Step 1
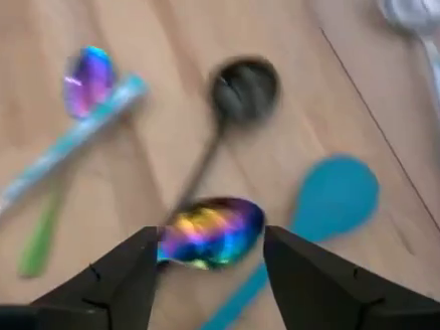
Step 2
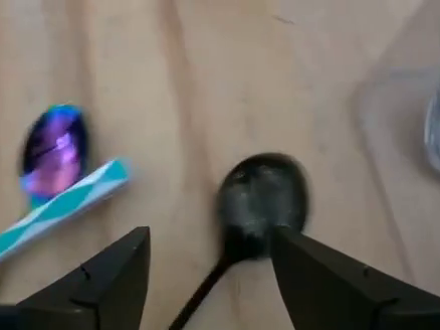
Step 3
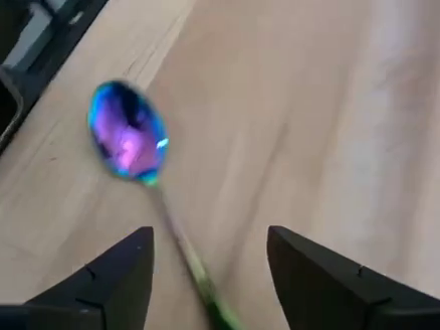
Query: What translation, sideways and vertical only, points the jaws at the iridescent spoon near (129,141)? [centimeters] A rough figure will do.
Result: left: 3 and up: 2
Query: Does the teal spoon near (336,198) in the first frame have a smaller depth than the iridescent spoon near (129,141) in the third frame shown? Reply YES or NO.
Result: NO
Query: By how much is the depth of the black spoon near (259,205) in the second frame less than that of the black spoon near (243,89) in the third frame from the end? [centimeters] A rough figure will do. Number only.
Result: 6
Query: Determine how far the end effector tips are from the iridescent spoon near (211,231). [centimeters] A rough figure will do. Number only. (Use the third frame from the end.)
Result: 6
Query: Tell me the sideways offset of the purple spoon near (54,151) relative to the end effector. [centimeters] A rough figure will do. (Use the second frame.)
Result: left: 6
